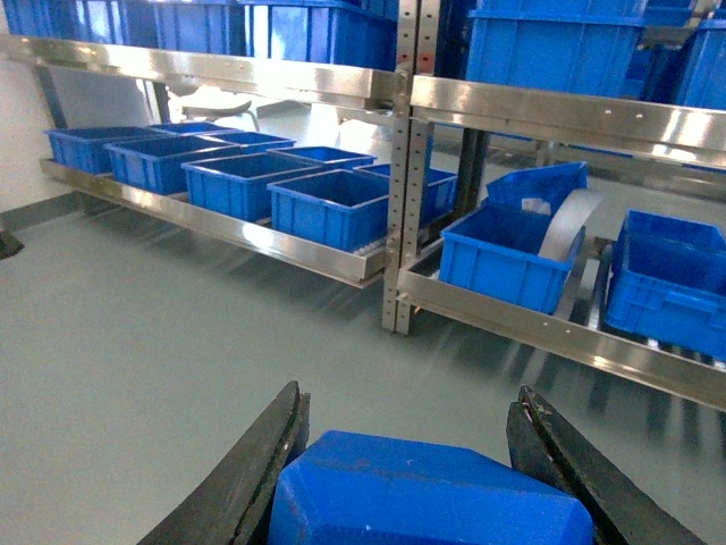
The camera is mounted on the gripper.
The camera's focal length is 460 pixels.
1. Does the point at [675, 321] lie beyond 0.48 m of the camera? (Y/N)
Y
2. Does the point at [285, 454] lie beyond 0.04 m of the camera? (Y/N)
Y
3. Does the point at [694, 460] lie beyond 2.7 m of the camera? (Y/N)
N
4. Does the point at [520, 212] lie beyond 1 m of the camera? (Y/N)
Y
5. Does the point at [549, 481] lie beyond 0.054 m of the camera? (Y/N)
Y
6. Does the point at [134, 48] lie beyond 1 m of the camera? (Y/N)
Y
7. How much distance lies between the point at [694, 460] and the point at [134, 48], point to point? A rough figure will do. Reply in plain English.
About 2.2 m, straight-line.
8. Guess how far the point at [116, 56] is from the lens. A rough figure will do. Reply in plain English.
Its depth is about 1.7 m.
